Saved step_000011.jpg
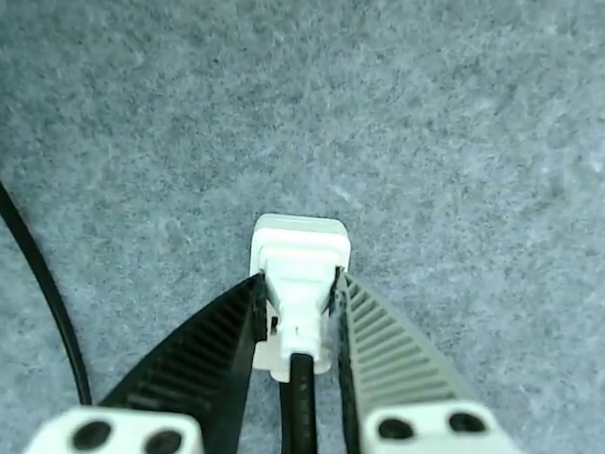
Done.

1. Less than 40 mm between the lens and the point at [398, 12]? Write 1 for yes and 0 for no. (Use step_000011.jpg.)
0
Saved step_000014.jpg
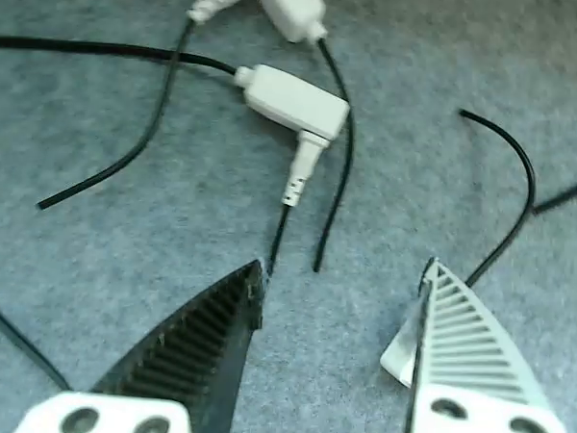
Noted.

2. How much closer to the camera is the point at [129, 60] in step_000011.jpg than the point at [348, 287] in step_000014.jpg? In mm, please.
130 mm
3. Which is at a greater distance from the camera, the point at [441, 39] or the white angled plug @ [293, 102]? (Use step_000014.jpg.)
The point at [441, 39]
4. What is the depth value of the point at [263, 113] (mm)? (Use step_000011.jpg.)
About 115 mm
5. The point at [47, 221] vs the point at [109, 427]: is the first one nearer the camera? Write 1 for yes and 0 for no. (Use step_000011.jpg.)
0
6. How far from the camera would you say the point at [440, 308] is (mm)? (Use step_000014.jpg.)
About 106 mm
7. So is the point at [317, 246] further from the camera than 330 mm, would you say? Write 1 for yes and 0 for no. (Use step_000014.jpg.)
0
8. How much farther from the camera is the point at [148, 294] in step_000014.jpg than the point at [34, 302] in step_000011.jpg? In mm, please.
91 mm
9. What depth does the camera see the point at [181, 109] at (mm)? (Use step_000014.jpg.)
About 231 mm
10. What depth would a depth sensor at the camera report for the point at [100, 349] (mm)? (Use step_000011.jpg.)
About 145 mm
